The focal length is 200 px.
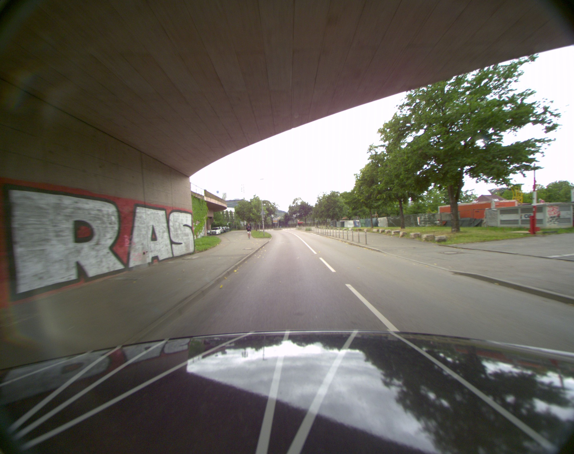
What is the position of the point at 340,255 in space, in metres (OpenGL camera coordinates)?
(2.82, -1.40, -10.82)

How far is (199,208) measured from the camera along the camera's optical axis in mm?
26514

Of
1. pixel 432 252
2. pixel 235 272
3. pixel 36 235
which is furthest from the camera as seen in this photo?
pixel 432 252

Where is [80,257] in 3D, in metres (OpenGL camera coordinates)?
(-5.51, -0.75, -5.34)

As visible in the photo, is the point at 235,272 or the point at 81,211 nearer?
the point at 81,211

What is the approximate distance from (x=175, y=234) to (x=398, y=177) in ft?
50.4

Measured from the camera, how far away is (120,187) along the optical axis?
22.2ft

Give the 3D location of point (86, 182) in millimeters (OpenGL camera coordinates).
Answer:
(-5584, 1291, -5573)

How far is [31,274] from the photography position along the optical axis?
430 cm

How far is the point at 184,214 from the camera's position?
10920 mm

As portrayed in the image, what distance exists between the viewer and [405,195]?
66.3 feet

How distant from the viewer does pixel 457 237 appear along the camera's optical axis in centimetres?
1325

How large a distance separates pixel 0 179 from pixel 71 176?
54.1 inches

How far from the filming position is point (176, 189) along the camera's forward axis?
1025cm

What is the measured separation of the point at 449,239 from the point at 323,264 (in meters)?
9.98

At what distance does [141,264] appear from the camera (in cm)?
749

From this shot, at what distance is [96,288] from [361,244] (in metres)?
14.0

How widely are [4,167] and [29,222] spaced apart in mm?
1146

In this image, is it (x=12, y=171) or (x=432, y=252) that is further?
(x=432, y=252)

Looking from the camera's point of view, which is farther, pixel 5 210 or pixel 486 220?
pixel 486 220

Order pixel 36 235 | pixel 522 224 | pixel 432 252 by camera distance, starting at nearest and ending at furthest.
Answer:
1. pixel 36 235
2. pixel 432 252
3. pixel 522 224

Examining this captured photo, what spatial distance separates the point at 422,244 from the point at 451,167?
15.8 feet

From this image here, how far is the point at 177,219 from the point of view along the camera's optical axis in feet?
33.2
